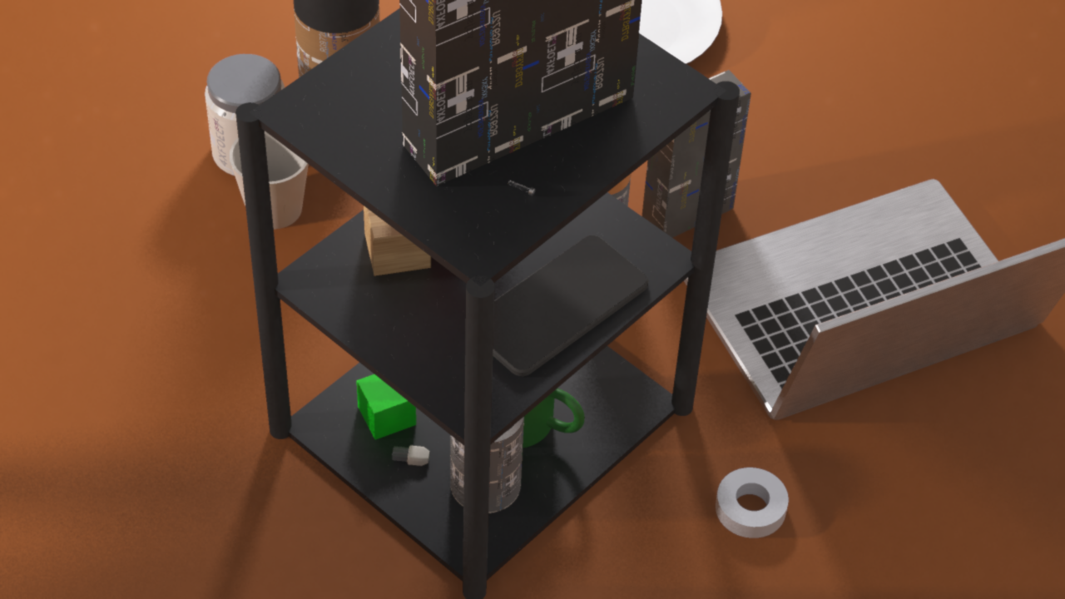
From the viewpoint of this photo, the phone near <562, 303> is 1.93 m away.
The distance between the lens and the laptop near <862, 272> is 2.25 m.
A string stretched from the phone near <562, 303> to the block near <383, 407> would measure 0.24 m.
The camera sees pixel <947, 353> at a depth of 2.18 m.
